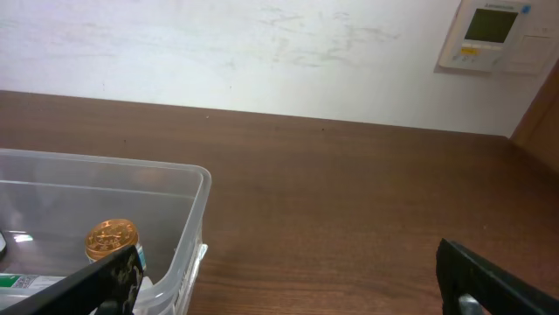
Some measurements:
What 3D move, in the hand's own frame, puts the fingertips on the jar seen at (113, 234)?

13.8 centimetres to the left / 8.8 centimetres down / 11.6 centimetres forward

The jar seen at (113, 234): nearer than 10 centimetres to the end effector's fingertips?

no

